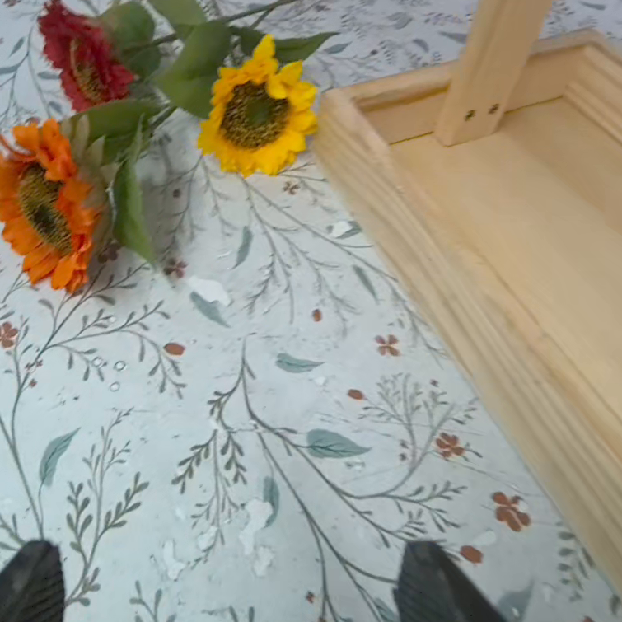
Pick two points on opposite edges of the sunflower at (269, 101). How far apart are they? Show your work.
True size ~ 8.1 cm
Edges: (219, 160), (301, 64)
Apparent size = sqrt((301 - 219)**2 + (160 - 64)**2) = 126 px
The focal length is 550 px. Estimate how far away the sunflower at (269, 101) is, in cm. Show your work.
Depth = focal length * true size / apparent size = 550 * 8.1 / 126 = 35.4 cm
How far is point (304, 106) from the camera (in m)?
0.387
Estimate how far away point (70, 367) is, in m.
0.302
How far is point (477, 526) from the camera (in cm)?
25.5
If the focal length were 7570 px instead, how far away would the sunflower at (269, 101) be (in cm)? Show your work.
Depth = focal length * true size / apparent size = 7570 * 8.1 / 126 = 486.6 cm
